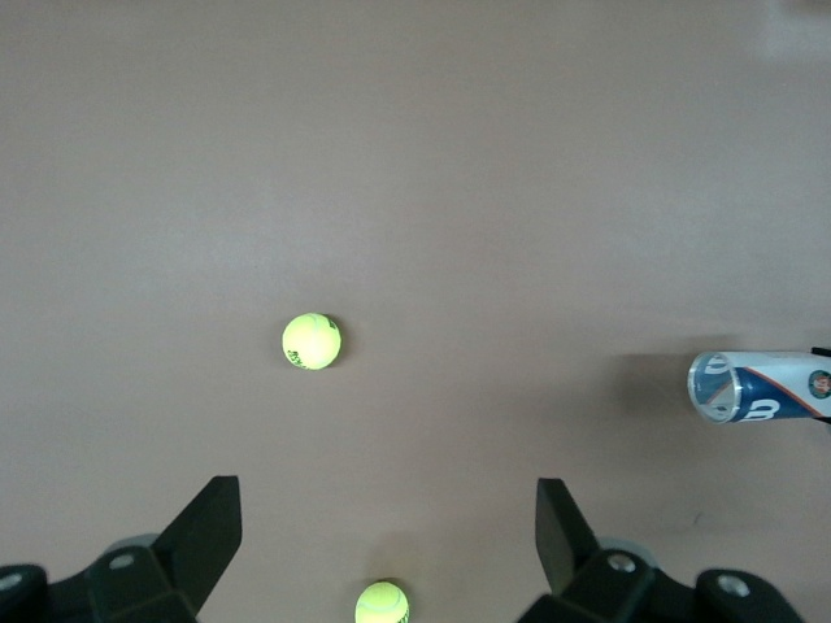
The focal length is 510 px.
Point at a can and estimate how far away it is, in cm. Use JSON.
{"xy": [734, 386], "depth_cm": 53.8}
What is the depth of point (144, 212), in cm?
62.9
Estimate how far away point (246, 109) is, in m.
0.619
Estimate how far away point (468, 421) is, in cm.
64.4
